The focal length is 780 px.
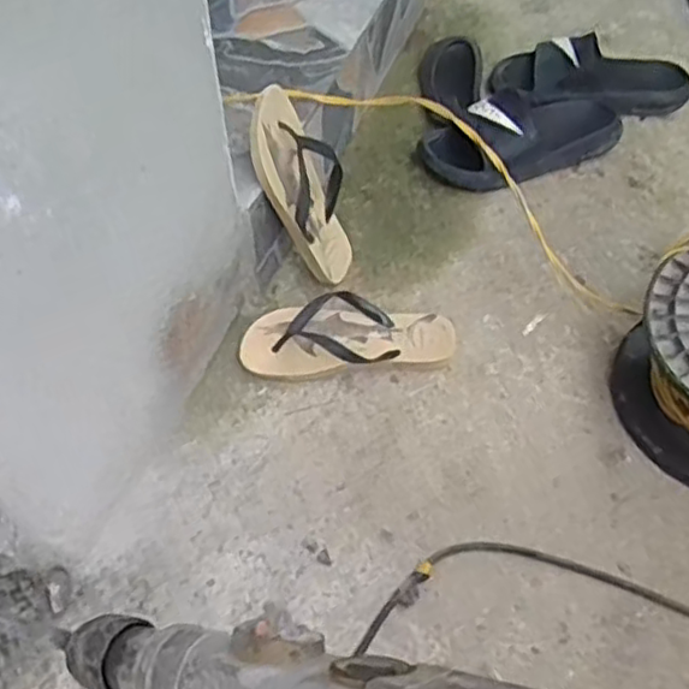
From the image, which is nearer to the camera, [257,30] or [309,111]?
[309,111]

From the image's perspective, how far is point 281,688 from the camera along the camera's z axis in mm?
424

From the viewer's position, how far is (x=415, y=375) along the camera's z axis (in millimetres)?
829

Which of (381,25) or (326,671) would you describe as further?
(381,25)

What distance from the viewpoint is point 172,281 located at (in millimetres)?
693

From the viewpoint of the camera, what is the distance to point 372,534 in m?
0.722

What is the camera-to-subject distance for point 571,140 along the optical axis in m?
1.001

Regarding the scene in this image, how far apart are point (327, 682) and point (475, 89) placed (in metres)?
0.875

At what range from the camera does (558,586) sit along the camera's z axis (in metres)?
0.691

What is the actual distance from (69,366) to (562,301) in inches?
21.81

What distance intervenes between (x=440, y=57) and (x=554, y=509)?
653mm

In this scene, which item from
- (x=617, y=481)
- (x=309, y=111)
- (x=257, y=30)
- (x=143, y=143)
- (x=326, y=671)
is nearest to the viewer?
(x=326, y=671)

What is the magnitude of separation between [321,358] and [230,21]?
46.7 centimetres

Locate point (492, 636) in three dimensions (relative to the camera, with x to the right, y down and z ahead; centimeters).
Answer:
(12.6, 25.0, 66.8)

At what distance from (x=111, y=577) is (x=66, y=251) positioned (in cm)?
31.3

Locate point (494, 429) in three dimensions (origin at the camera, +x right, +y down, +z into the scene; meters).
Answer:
(0.153, 0.087, 0.795)

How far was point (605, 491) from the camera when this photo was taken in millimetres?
749

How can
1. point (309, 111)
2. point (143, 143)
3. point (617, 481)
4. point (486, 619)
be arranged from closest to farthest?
1. point (143, 143)
2. point (486, 619)
3. point (617, 481)
4. point (309, 111)

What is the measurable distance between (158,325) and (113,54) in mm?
250

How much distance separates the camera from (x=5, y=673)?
2.077 ft

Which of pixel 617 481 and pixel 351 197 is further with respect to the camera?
pixel 351 197

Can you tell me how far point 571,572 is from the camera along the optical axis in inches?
27.52

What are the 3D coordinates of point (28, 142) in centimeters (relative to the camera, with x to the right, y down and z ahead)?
(-18.9, -12.1, 46.4)
